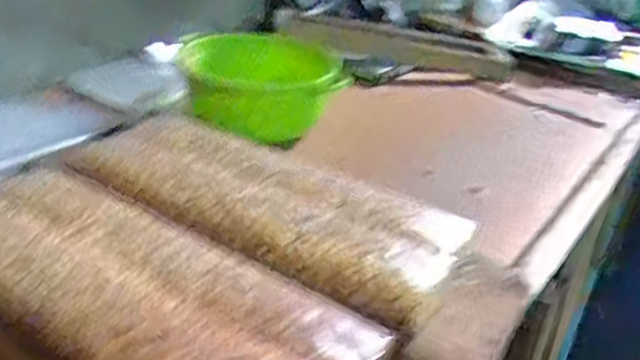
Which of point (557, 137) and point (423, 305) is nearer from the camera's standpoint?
point (423, 305)

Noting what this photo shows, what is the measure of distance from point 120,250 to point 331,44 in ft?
2.539

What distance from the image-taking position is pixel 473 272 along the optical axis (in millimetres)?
539

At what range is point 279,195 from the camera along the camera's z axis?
56.5 cm

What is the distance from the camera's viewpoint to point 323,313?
43.5cm

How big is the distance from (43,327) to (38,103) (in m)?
0.552

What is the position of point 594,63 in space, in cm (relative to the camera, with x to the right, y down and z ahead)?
(46.6, -19.8, 105.8)

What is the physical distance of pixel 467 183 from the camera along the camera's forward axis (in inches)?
46.38

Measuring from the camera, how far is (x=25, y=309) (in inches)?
16.63

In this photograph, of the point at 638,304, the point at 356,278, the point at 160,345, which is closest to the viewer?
the point at 160,345

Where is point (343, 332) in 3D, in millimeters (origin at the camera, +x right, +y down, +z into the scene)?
(16, 104, 423)

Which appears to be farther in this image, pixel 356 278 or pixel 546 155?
pixel 546 155

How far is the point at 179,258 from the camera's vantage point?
48.2 centimetres

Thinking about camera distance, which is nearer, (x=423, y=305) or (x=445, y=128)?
(x=423, y=305)

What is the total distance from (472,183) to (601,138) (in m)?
0.239

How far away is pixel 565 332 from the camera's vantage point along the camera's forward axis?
1.284 metres

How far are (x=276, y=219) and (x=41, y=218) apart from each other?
19.2 centimetres

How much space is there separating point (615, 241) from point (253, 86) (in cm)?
77.3

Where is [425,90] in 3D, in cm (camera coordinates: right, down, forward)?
(18.2, -15.6, 107.9)

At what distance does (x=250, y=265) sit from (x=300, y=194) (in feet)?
0.364

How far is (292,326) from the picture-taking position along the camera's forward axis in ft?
1.381

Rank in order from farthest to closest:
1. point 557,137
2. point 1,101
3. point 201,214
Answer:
point 557,137 > point 1,101 > point 201,214

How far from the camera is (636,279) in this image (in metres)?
1.234
